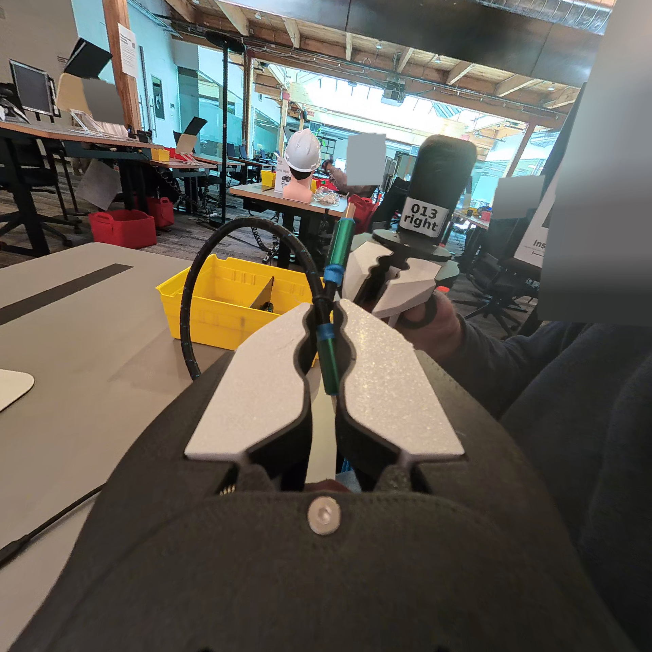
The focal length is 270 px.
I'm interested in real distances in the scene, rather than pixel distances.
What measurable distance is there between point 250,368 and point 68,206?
4.570 meters

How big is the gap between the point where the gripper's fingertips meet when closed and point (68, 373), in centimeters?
45.7

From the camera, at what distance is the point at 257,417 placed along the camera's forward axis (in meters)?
0.071

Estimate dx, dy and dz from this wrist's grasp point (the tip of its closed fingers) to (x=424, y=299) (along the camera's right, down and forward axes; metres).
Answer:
(0.065, -0.008, 0.039)

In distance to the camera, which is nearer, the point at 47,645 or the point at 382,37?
the point at 47,645

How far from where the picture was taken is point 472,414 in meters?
0.072

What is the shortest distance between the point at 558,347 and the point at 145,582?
1.366 feet

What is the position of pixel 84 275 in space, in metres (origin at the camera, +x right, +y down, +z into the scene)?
(-0.562, -0.118, 0.636)

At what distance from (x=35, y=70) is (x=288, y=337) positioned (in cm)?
386.8

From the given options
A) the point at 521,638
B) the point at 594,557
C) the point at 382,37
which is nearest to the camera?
the point at 521,638

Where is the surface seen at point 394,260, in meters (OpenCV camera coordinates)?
(0.060, -0.057, 0.240)

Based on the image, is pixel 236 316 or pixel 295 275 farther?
pixel 295 275

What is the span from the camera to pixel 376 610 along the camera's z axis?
3.9 cm

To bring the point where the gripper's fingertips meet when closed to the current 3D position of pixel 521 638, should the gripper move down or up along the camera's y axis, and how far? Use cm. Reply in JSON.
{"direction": "down", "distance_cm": 5.3}

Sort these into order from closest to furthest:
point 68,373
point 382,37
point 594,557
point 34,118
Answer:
point 594,557
point 68,373
point 34,118
point 382,37

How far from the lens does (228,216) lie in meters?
4.427

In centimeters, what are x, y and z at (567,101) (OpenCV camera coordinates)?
(421.0, -392.0, 476.6)

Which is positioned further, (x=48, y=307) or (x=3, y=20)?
(x=3, y=20)

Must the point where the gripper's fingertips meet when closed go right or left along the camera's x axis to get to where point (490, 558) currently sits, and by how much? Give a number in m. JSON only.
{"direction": "right", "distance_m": 0.026}

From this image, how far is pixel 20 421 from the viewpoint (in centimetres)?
32.4

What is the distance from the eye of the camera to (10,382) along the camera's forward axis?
36.1 centimetres

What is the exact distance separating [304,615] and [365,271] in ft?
0.504

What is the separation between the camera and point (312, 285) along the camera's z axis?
13.3cm

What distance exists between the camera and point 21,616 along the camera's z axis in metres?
0.203

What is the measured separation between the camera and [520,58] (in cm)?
313.9

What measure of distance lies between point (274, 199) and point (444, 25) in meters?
3.315

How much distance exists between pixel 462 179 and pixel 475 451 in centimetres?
23.0
